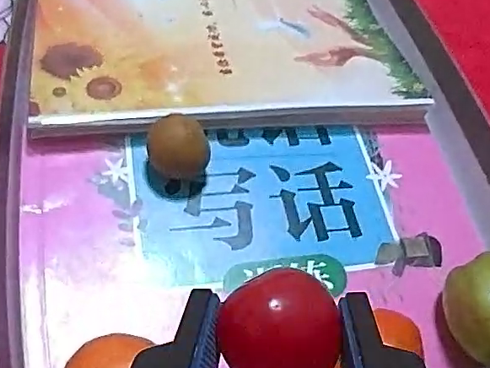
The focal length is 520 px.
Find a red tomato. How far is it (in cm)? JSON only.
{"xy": [280, 331], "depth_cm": 10.5}
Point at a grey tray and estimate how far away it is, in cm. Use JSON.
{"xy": [4, 186], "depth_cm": 17.3}
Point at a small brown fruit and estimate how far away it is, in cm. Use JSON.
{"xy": [177, 143], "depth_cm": 20.3}
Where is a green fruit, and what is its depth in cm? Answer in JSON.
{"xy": [489, 316], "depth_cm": 18.2}
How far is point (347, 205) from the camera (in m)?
0.234
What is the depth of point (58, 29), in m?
0.235
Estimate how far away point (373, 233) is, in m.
0.229
